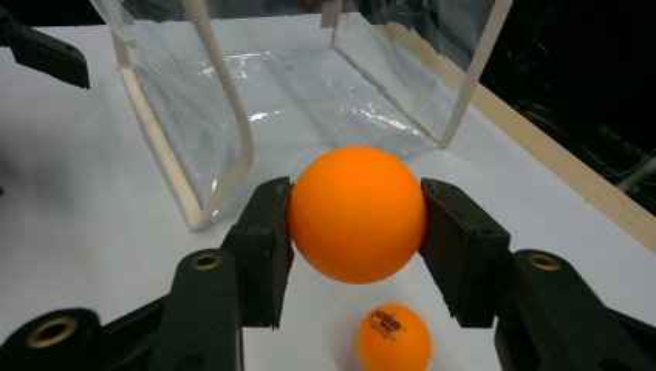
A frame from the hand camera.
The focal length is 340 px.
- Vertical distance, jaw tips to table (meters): 0.117
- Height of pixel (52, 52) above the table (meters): 0.085
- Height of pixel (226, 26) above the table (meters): 0.000
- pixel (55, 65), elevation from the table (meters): 0.077
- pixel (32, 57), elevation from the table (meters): 0.079
